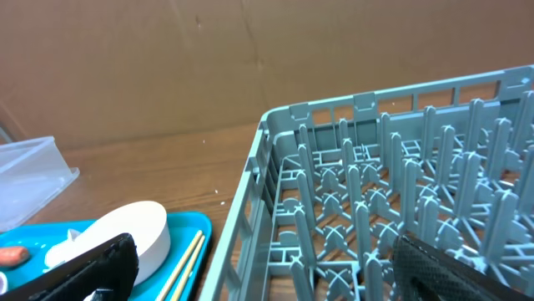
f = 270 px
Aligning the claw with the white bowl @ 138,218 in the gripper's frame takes 17.8 cm to the left and 17.2 cm down.
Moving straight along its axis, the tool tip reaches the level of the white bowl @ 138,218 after 22.8 cm.
